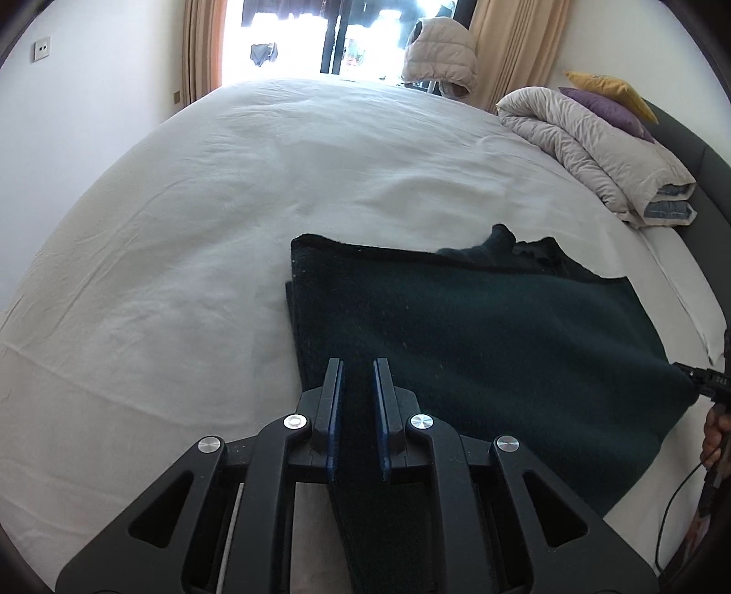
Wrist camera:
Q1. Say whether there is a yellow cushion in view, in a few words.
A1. Yes, there is one.

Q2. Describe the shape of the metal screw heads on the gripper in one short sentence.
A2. The screw heads are round.

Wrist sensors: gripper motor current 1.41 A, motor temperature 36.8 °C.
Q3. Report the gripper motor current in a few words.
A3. 1.41 A

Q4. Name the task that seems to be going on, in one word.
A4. Folding

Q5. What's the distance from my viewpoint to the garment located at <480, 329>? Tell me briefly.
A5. The distance from the camera to the garment located at <480, 329> is 18.2 cm.

